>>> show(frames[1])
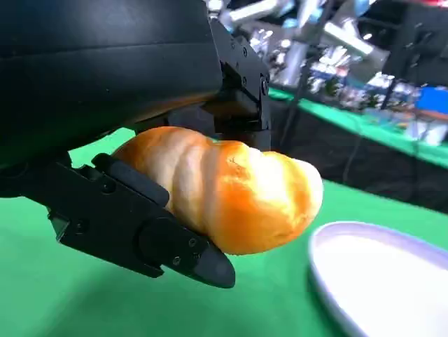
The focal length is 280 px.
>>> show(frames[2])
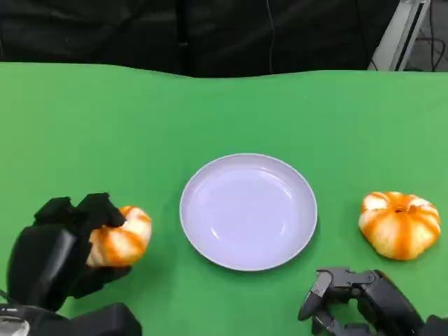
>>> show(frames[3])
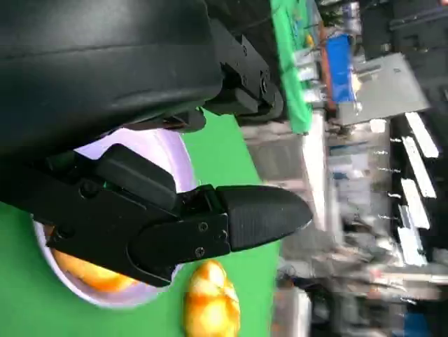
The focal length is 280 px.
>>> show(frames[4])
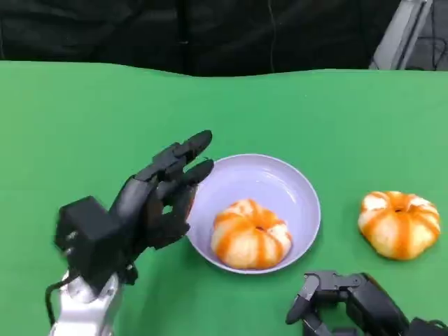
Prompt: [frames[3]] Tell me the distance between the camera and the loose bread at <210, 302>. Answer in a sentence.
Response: That's 33.4 centimetres.

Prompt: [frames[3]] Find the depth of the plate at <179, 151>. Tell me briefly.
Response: 34.1 centimetres from the camera.

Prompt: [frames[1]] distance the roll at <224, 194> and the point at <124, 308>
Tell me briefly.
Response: 11.9 centimetres or so.

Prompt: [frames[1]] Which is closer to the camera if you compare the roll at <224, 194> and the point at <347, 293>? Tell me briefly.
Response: The roll at <224, 194>.

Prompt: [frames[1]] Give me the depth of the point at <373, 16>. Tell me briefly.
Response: Estimated at 323.7 centimetres.

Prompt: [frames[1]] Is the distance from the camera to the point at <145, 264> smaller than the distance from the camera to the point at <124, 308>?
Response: yes

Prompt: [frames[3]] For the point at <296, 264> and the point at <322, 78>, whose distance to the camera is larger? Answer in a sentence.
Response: The point at <296, 264> is deeper.

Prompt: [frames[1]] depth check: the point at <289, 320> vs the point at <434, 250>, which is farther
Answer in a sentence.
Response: The point at <434, 250> is farther.

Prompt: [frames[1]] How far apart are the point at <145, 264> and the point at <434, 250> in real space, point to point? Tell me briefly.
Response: Estimated: 31.5 centimetres.

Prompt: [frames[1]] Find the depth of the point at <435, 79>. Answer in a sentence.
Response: The camera is 215.9 centimetres from the point at <435, 79>.

